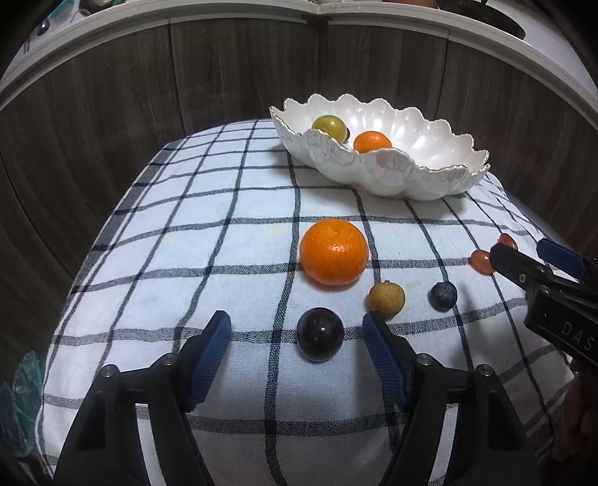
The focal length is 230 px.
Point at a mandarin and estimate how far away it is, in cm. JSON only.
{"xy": [333, 250], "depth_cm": 13.3}
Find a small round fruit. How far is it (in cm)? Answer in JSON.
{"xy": [320, 331], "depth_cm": 10.7}
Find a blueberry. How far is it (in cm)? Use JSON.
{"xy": [443, 294], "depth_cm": 13.1}
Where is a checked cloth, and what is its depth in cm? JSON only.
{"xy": [206, 231], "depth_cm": 18.7}
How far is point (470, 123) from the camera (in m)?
0.353
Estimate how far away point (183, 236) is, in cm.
18.4
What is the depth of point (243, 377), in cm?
10.9
